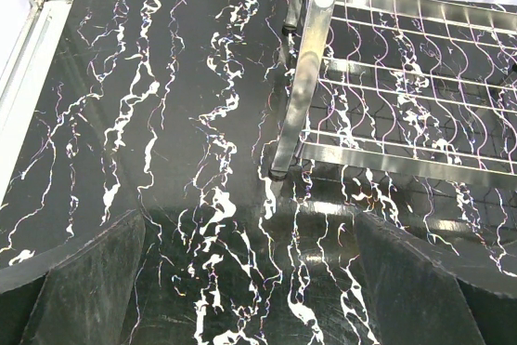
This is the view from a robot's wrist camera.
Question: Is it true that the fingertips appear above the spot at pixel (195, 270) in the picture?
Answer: yes

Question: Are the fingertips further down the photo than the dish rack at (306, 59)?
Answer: yes

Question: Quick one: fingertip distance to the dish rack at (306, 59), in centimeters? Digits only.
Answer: 19

